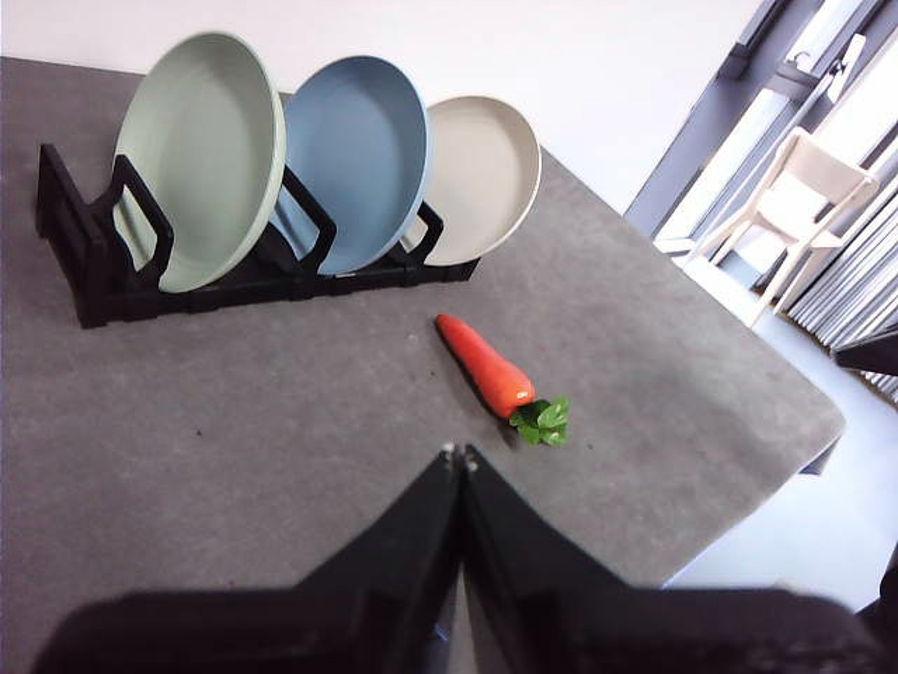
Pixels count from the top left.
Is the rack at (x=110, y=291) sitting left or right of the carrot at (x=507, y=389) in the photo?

left

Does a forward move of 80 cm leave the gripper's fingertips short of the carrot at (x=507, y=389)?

no

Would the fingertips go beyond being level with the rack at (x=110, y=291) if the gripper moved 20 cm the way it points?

no

